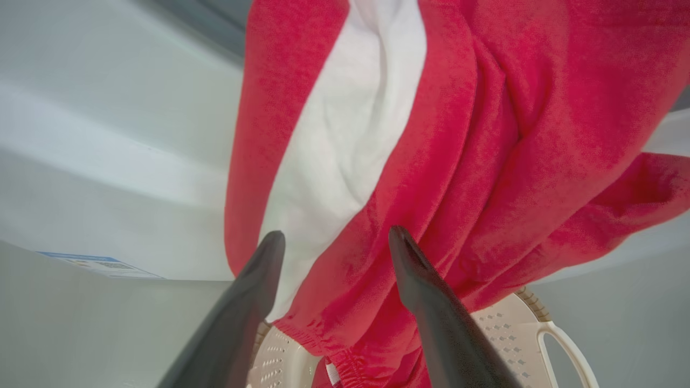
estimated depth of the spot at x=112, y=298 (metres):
0.314
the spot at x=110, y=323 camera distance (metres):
0.303
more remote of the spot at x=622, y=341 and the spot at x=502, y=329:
spot at x=622, y=341
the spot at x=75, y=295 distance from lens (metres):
0.305
